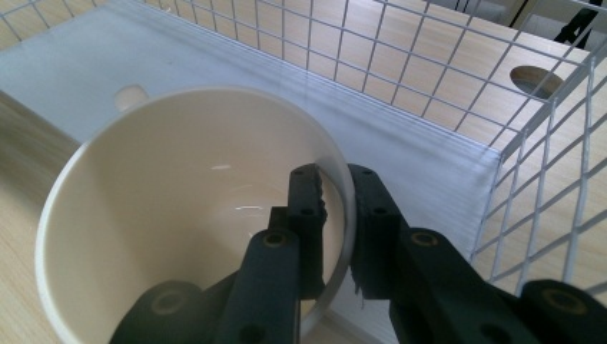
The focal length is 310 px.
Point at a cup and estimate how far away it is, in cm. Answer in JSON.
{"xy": [169, 187], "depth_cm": 15.3}
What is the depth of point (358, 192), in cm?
8.8
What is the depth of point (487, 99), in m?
0.272
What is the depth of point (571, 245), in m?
0.095
